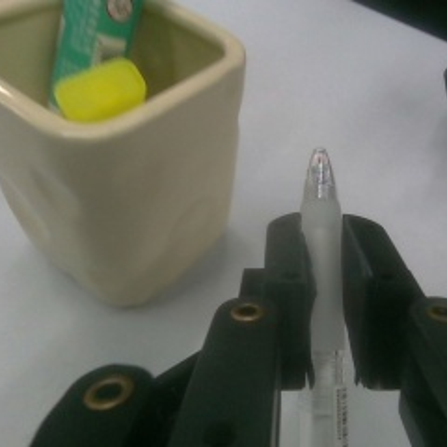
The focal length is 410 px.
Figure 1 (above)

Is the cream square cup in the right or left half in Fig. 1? left
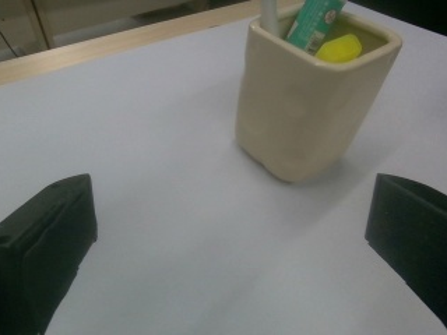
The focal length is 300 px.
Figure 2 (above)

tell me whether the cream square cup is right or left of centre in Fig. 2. right
